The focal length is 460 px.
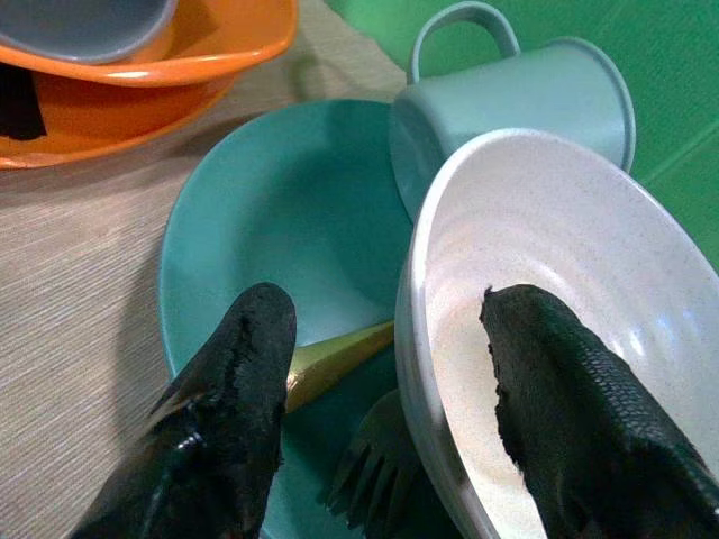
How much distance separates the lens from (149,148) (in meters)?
0.182

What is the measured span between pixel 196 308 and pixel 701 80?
0.815 ft

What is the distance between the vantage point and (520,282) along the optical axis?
176 millimetres

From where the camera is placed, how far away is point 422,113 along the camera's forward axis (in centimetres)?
16.3

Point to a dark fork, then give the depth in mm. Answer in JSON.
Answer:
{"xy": [376, 465], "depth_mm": 132}

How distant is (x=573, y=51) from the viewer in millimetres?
178

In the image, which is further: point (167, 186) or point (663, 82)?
point (663, 82)

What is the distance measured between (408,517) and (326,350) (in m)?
0.054

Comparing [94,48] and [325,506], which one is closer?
[325,506]

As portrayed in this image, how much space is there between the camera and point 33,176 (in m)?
0.154

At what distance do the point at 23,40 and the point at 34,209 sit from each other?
0.198 feet

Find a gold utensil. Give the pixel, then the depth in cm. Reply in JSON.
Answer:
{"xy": [331, 354], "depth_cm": 15.0}

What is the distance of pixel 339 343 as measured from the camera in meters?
0.154

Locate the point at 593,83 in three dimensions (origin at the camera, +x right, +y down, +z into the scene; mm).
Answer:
(88, -68, 169)

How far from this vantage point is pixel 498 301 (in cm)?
9.8

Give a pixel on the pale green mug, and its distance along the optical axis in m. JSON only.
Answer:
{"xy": [517, 94], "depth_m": 0.167}

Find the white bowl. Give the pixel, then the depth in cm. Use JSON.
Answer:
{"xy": [461, 303], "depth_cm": 17.0}

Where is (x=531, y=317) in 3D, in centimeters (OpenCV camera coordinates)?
(3.2, 0.9, 8.3)

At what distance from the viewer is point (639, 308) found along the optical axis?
0.175 metres

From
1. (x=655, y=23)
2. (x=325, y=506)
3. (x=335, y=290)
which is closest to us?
(x=325, y=506)

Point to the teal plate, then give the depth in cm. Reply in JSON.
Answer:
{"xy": [282, 215], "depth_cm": 17.4}

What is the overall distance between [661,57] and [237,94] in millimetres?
208
